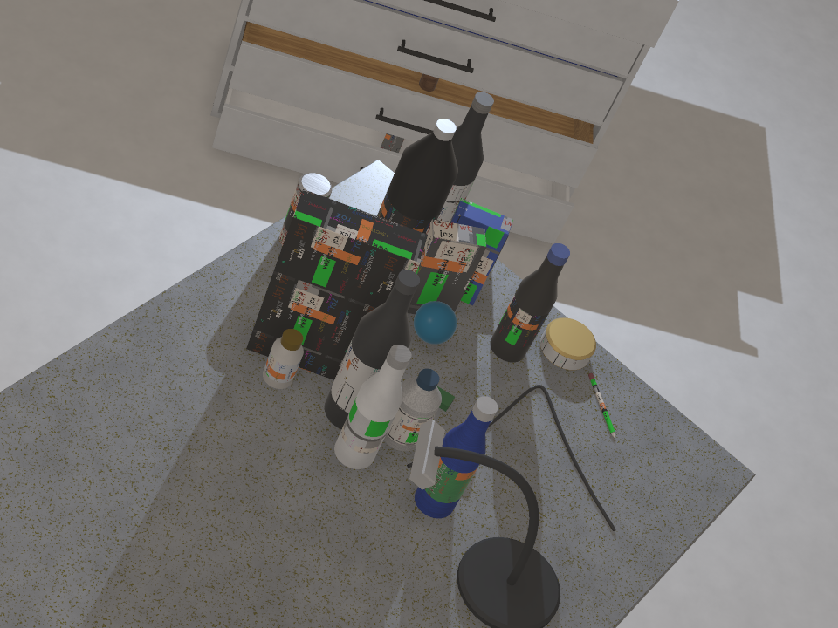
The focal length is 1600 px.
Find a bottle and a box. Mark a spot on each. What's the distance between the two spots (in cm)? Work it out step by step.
Bottle: pixel (284, 359), depth: about 227.4 cm
Box: pixel (448, 263), depth: about 241.2 cm
Gap in the image plane: about 27.5 cm
Depth gap = 241.2 - 227.4 = 13.8 cm
Total distance = sqrt(gap in the image plane^2 + depth gap^2) = sqrt(27.5^2 + 13.8^2) = 30.8 cm
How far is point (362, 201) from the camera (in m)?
2.63
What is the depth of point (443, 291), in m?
2.46
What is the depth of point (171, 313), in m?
2.35
